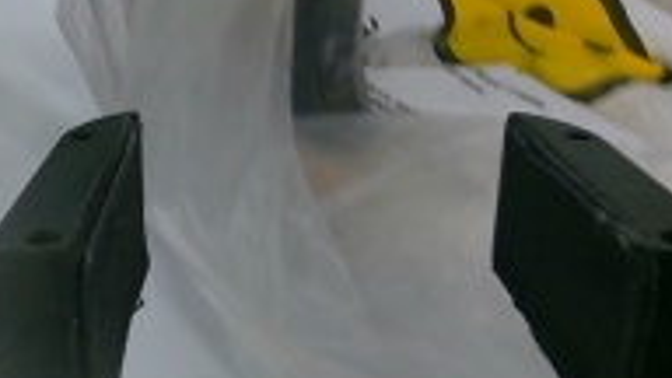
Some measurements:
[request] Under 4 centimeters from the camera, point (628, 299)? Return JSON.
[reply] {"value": false}
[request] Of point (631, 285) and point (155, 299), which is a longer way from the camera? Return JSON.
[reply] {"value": "point (155, 299)"}
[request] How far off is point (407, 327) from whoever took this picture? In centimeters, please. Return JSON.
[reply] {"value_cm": 26.4}
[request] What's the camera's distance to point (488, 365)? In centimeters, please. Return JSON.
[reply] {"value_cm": 25.3}
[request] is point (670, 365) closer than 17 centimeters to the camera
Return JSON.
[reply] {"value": true}
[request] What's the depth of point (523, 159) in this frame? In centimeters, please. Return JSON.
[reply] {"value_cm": 9.6}
